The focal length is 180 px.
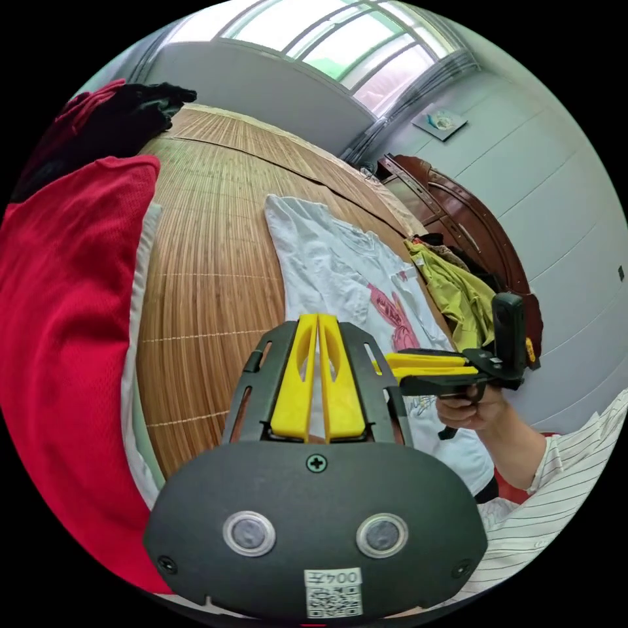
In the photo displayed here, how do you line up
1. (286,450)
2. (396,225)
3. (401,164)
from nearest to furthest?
(286,450) < (396,225) < (401,164)

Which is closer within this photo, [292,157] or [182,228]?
[182,228]

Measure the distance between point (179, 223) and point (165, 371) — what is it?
0.212 meters

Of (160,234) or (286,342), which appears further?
(160,234)

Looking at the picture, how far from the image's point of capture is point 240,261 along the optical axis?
239mm

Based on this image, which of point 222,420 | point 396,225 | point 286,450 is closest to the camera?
point 286,450

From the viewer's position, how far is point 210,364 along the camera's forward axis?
0.162 m

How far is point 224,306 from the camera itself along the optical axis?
19.9 centimetres

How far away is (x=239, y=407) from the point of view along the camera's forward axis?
67 mm

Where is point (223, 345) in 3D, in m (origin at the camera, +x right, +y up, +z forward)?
(-0.096, -0.027, 0.179)

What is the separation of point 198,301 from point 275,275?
11.8cm

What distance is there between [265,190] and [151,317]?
1.239 ft

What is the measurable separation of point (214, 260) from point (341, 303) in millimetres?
208

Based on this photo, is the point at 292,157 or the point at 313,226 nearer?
the point at 313,226

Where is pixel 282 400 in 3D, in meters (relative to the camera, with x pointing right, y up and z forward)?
(-0.013, -0.033, 0.070)

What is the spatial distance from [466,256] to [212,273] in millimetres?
1299

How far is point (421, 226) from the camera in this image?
1388 mm

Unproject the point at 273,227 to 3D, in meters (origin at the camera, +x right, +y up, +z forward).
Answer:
(-0.071, 0.156, 0.288)

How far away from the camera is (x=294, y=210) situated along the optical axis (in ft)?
1.204

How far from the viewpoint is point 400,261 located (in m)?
0.666

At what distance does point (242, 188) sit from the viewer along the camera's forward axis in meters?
0.322

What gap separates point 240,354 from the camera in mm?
184

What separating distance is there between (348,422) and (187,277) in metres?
0.223
